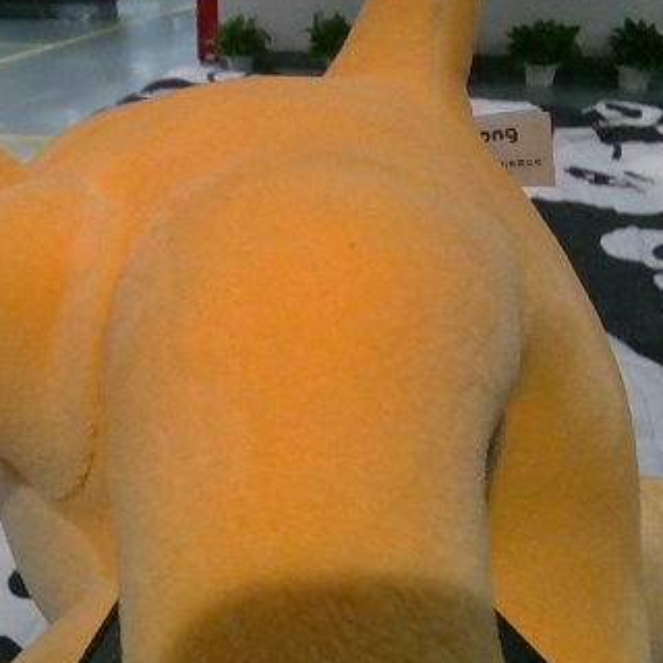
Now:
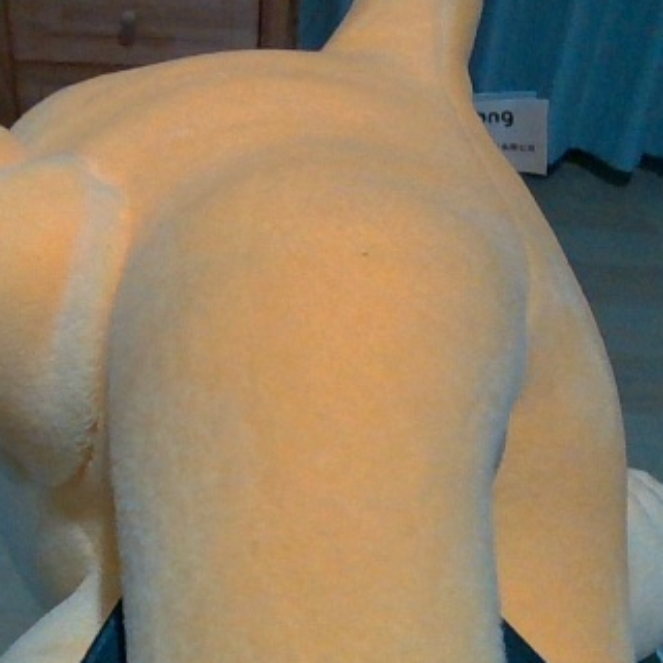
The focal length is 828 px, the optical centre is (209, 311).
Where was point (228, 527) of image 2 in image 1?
moved
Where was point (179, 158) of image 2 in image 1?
moved
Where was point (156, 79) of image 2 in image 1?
moved
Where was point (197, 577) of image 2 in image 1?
moved
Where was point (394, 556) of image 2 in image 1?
moved
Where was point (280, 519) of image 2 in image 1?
moved
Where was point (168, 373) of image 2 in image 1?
moved
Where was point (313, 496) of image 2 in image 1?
moved
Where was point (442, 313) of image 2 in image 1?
moved
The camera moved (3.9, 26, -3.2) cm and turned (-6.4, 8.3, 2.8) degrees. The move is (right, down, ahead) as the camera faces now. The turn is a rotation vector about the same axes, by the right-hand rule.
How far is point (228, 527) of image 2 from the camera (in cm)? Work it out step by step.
In image 1: it moved, so can't triangulate
Depth ≈ 6.4 cm
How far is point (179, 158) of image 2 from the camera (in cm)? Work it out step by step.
In image 1: it moved, so can't triangulate
Depth ≈ 10.6 cm
